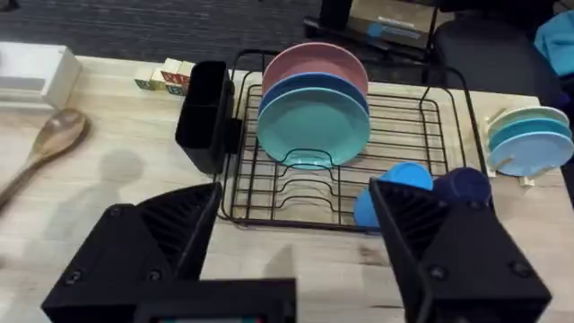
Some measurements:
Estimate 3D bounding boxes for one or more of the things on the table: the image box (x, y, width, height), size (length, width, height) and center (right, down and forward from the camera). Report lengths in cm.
wooden letter block: [161, 58, 21, 25]; [3.4, 3.0, 6.0]; [-20.7, -15.5, 61.1] cm
wooden letter block: [135, 67, 18, 24]; [3.3, 2.8, 3.0]; [-26.7, -15.5, 62.5] cm
wooden letter block: [150, 67, 16, 24]; [2.9, 2.4, 3.0]; [-24.1, -15.3, 62.5] cm

